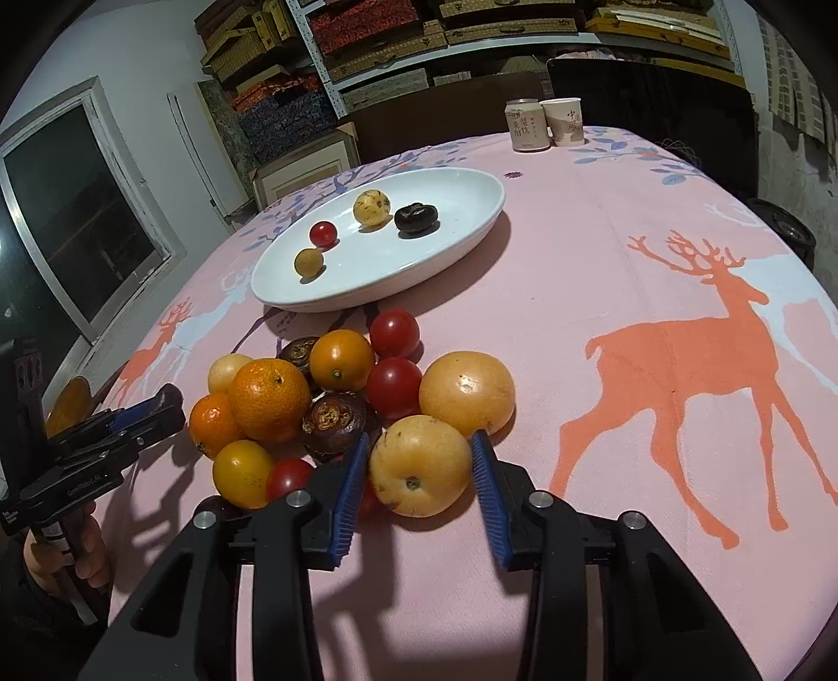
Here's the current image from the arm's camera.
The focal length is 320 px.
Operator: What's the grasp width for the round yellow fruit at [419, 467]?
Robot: Around 3.8 cm
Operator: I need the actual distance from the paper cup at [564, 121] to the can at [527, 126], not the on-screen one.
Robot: Around 6.6 cm
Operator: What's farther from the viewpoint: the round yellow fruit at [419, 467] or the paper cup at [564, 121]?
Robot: The paper cup
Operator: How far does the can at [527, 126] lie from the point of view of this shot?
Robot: Around 39.1 cm
